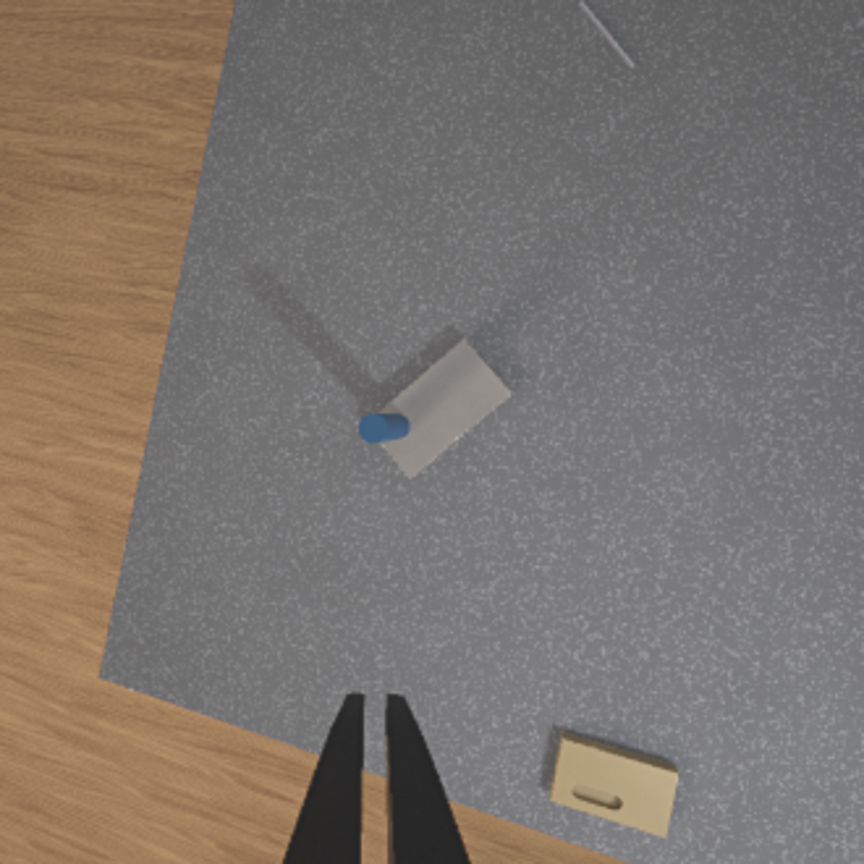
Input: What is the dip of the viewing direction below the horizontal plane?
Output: 82 deg
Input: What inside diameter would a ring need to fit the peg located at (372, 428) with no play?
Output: 1.6 cm
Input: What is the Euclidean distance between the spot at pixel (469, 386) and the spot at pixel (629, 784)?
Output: 25.3 cm
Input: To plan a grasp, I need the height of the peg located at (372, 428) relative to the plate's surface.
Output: 7.0 cm
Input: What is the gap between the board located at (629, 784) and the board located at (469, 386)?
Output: 18.0 cm
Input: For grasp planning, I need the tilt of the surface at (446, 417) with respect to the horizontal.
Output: 0 deg
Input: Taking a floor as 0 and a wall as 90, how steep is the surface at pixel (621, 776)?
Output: 0 deg
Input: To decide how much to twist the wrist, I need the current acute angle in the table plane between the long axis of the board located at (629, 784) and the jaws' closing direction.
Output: 9 deg
